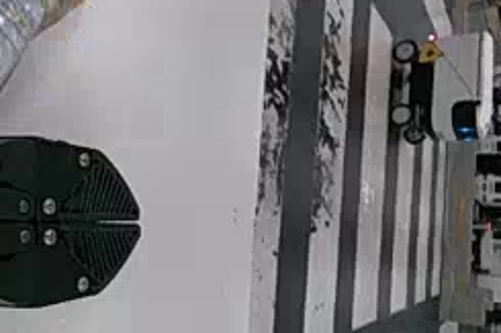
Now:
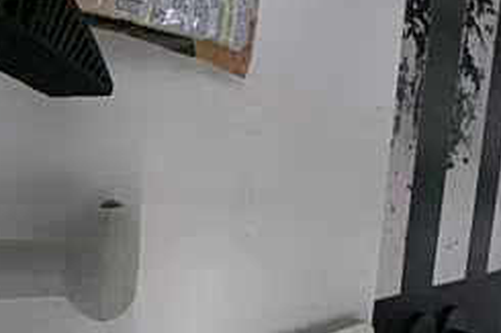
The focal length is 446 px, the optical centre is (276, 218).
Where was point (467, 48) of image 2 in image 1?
[323, 119]
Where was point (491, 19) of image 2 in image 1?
[342, 94]
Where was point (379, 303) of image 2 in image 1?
out of view
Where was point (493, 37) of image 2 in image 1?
[345, 110]
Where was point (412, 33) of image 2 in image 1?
[272, 103]
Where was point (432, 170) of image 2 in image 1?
[297, 235]
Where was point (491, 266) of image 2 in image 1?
[356, 323]
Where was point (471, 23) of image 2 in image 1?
[325, 97]
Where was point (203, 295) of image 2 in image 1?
out of view
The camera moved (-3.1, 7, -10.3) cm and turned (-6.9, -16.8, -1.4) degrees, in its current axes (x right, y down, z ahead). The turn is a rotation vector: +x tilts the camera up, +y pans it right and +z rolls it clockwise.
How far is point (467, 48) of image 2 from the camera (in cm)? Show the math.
Same point in image 1: (323, 119)
Lens distortion: small
With the camera's turn undone = (323, 119) rotated by (6.9, 16.8, 1.4) degrees = (472, 53)
Parallax in x = 472 - 467 = 5 px, too small to triangulate
Estimated depth ≈ 225.5 cm
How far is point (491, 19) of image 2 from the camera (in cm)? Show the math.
Same point in image 1: (342, 94)
Lens distortion: small
With the camera's turn undone = (342, 94) rotated by (6.9, 16.8, 1.4) degrees = (497, 22)
Parallax in x = 497 - 491 = 6 px, too small to triangulate
Estimated depth ≈ 241.3 cm
